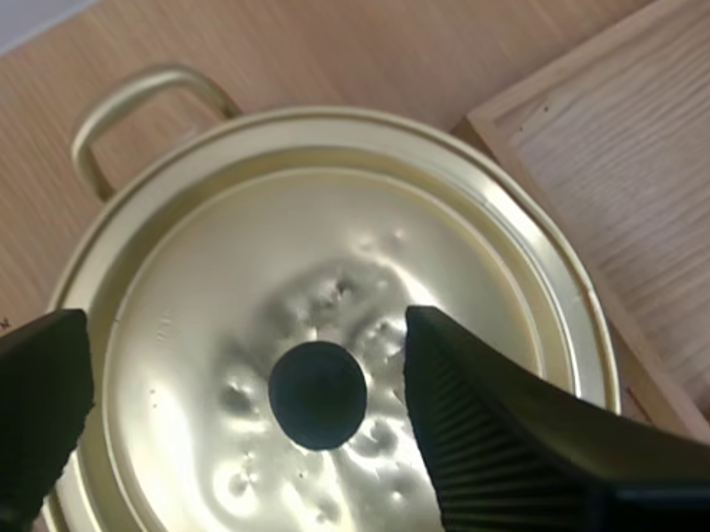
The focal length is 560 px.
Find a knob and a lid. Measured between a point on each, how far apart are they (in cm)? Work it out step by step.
Knob: pixel (320, 393), depth ≈ 13.8 cm
Lid: pixel (339, 323), depth ≈ 16.5 cm
Offset across the image ≈ 1.3 cm
Depth offset = 16.5 - 13.8 = 2.7 cm
Distance = sqrt(offset across the image^2 + depth offset^2) = sqrt(1.3^2 + 2.7^2) = 3.0 cm
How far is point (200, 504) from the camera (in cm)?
16.0
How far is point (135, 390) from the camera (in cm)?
16.9
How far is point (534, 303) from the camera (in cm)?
16.9
